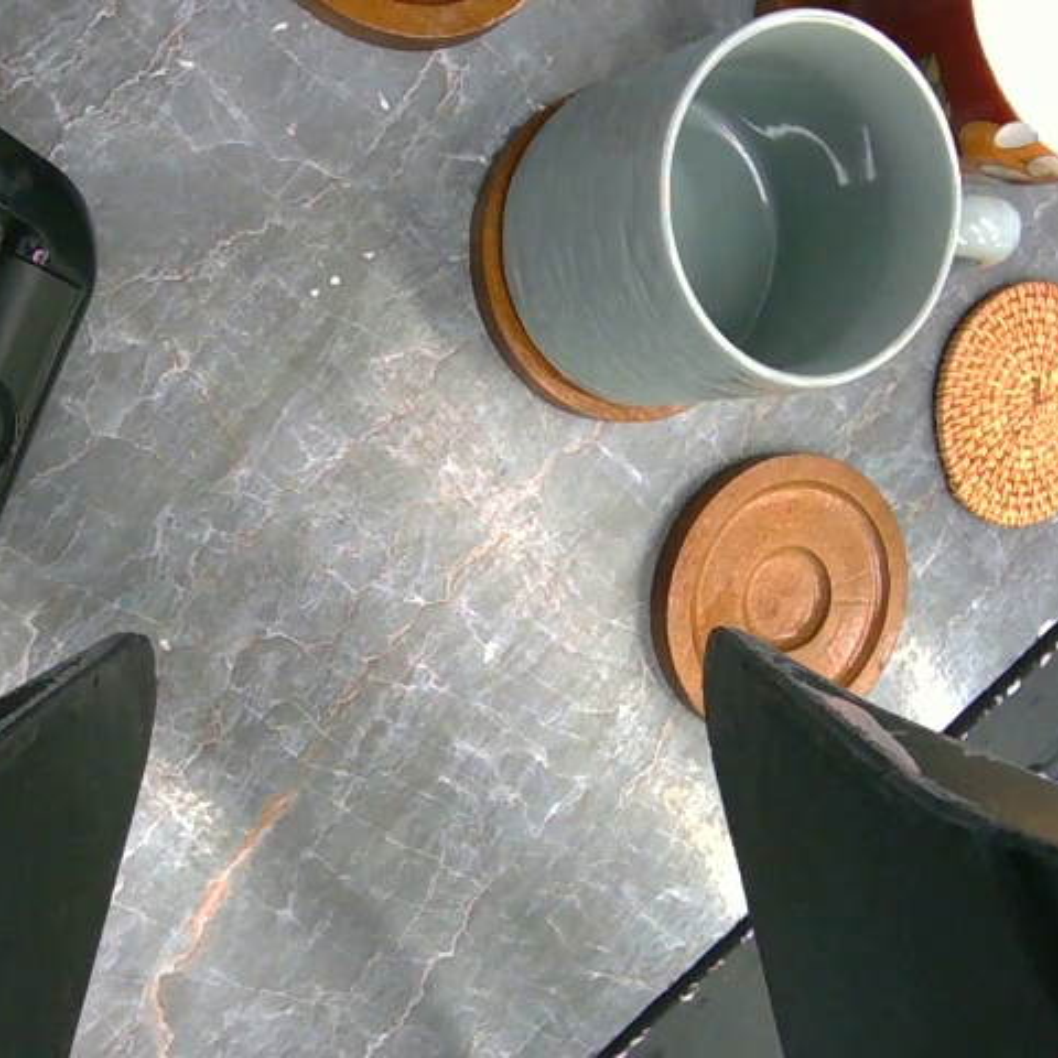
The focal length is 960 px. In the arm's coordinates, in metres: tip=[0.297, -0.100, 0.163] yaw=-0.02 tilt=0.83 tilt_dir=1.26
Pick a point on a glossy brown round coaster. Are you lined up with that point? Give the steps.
Glossy brown round coaster: pixel (541, 375)
Spot straight below the gripper: (277, 546)
Gap right in the picture ≈ 0.084 m
Gap up in the picture ≈ 0.053 m
Picture right, in the arm's axes = (cos(yaw), sin(yaw)) = (cos(-0.02), sin(-0.02)) = (1.000, -0.020)
Picture up, in the arm's axes = (-sin(yaw), cos(yaw)) = (0.020, 1.000)
Move = gap right × picture right + gap up × picture up = 0.084 × (1.000, -0.020) + 0.053 × (0.020, 1.000) = (0.085, 0.051) m
New position = tip + move = (0.297, -0.100) + (0.085, 0.051) = (0.382, -0.049) m
Length of the move = √(0.085² + 0.051²) = 0.099 m
Lined up (within 0.02 m)? 0.099 ≥ 0.02, so no
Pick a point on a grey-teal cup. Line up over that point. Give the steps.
Grey-teal cup: pixel (741, 225)
Spot straight below the gripper: (277, 546)
Gap right in the picture ≈ 0.155 m
Gap up in the picture ≈ 0.103 m
Picture right, in the arm's axes = (cos(yaw), sin(yaw)) = (cos(-0.02), sin(-0.02)) = (1.000, -0.020)
Picture up, in the arm's axes = (-sin(yaw), cos(yaw)) = (0.020, 1.000)
Move = gap right × picture right + gap up × picture up = 0.155 × (1.000, -0.020) + 0.103 × (0.020, 1.000) = (0.157, 0.100) m
New position = tip + move = (0.297, -0.100) + (0.157, 0.100) = (0.454, 0.000) m
Length of the move = √(0.157² + 0.100²) = 0.186 m
Lined up to begin with (within 0.02 m)? 0.186 ≥ 0.02, so no
